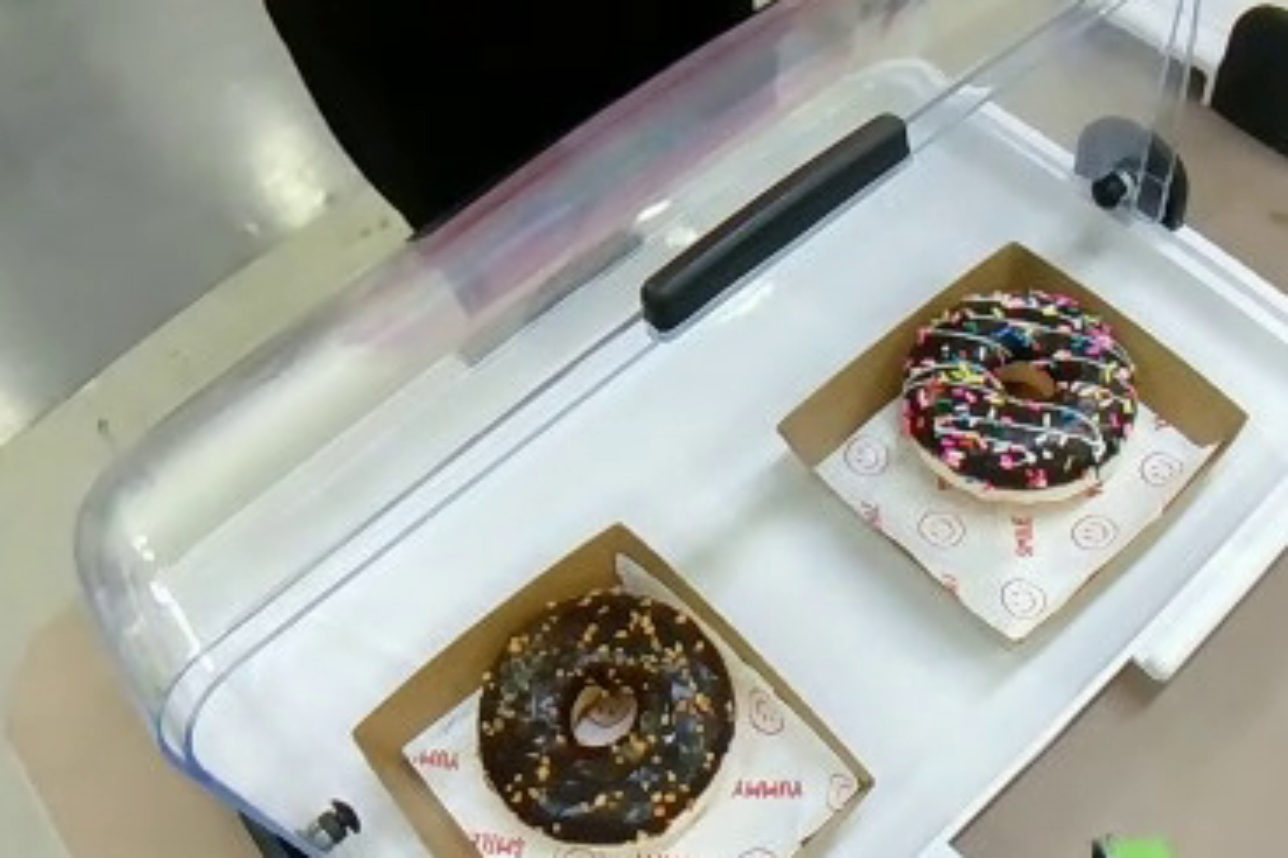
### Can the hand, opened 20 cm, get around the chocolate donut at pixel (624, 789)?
yes

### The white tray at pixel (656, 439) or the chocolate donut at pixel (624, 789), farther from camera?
the white tray

